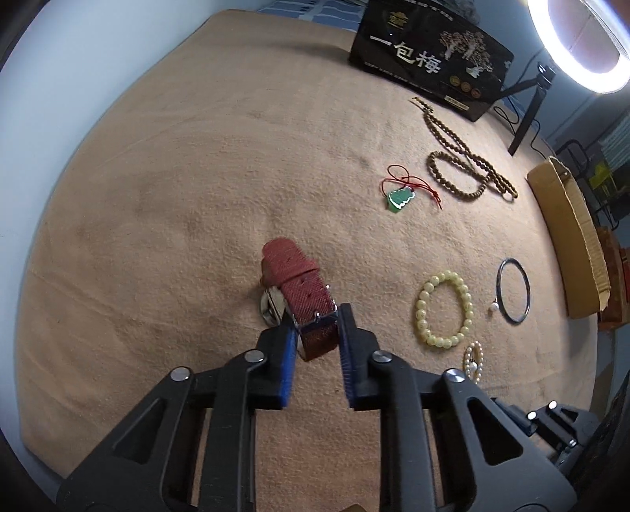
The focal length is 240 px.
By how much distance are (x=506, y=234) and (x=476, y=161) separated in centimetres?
9.6

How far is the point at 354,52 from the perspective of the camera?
0.843 ft

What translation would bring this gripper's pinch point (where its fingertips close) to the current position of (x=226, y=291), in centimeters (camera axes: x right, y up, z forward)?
(-5.5, 0.8, 1.0)

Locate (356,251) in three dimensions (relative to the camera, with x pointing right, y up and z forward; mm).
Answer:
(28, -2, 167)

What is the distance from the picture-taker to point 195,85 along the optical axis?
0.200 metres

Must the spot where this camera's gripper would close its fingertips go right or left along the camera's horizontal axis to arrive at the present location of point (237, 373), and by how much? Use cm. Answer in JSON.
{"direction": "left", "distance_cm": 2.5}

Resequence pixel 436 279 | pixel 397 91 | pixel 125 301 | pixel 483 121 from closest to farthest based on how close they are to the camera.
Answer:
1. pixel 125 301
2. pixel 436 279
3. pixel 397 91
4. pixel 483 121

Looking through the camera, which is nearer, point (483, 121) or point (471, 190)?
point (471, 190)

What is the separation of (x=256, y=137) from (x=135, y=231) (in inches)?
4.84

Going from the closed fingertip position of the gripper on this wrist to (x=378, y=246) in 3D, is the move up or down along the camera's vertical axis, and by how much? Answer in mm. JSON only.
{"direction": "up", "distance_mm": 36}

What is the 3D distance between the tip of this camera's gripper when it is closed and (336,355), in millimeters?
36

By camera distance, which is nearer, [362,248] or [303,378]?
[303,378]

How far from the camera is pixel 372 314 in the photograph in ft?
0.508

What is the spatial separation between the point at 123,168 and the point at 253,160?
119mm

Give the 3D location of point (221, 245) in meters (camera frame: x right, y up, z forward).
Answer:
(-0.061, 0.002, 0.150)

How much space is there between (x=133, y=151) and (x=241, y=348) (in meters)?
0.190

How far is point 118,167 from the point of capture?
0.491 ft

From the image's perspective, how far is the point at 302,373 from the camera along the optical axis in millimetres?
133

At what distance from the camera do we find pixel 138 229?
140 millimetres

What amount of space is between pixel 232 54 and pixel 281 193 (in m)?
0.248

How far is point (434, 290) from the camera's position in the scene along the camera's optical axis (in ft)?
0.560

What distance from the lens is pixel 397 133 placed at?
227mm

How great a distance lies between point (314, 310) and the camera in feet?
0.330

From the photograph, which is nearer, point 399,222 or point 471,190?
point 399,222

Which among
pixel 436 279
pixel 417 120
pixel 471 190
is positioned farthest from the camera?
pixel 417 120

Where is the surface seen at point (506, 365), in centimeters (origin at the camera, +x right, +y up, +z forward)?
(18.3, -11.2, 15.8)

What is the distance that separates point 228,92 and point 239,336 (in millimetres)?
228
